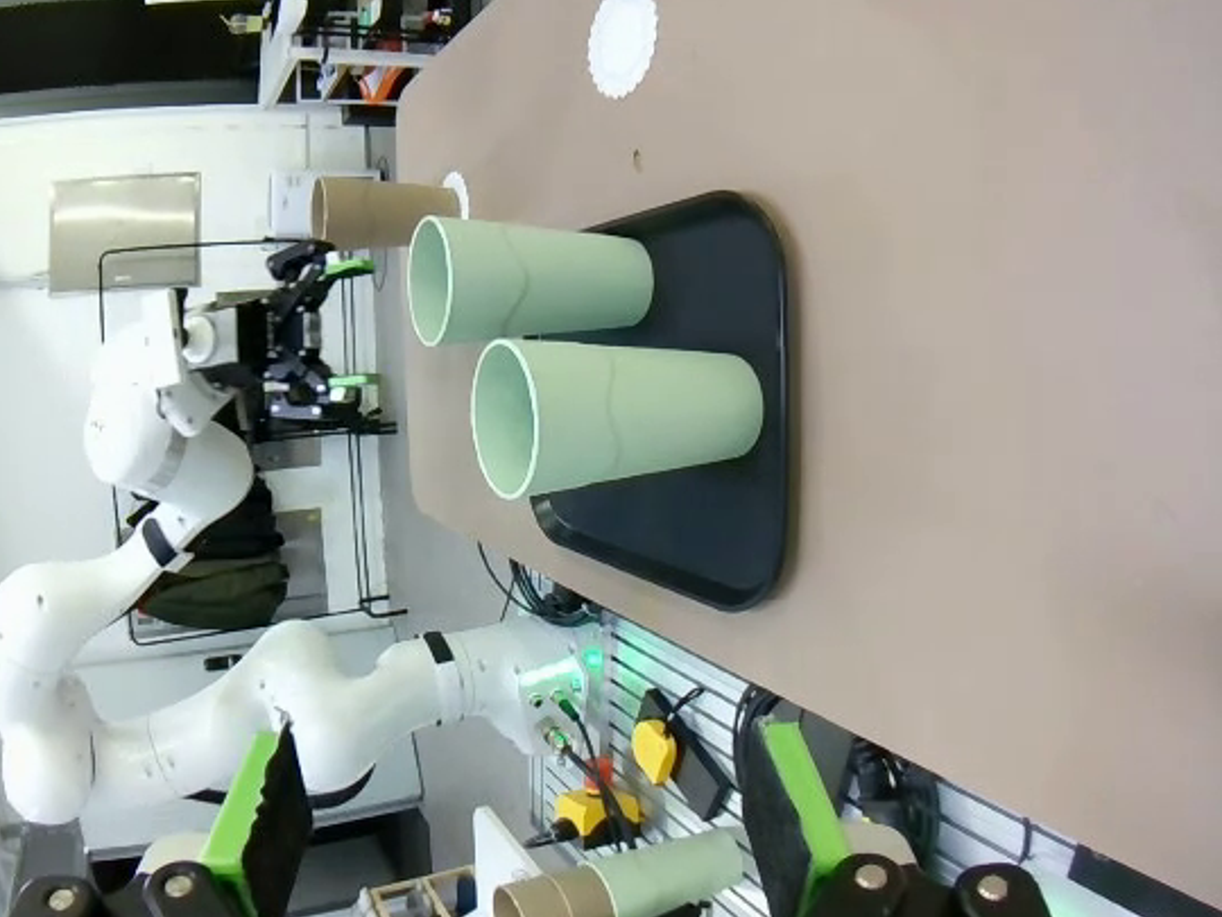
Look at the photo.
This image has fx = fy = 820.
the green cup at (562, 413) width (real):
7.1 cm
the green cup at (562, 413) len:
17.3 cm
